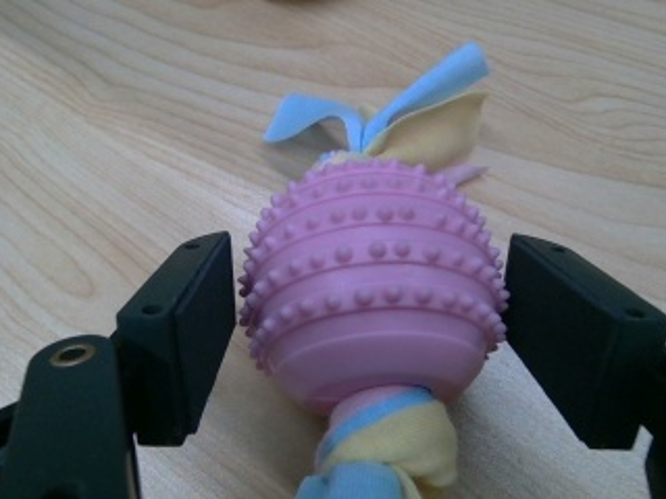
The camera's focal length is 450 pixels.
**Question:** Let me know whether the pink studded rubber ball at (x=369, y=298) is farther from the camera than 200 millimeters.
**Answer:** no

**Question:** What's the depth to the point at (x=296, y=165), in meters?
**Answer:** ~0.154 meters

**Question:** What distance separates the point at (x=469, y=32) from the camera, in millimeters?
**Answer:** ~184 millimeters

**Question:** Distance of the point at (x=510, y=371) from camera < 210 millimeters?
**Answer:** yes

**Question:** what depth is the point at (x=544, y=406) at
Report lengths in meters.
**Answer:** ~0.118 meters

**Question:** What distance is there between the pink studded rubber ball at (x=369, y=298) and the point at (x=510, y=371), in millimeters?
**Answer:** ~72 millimeters

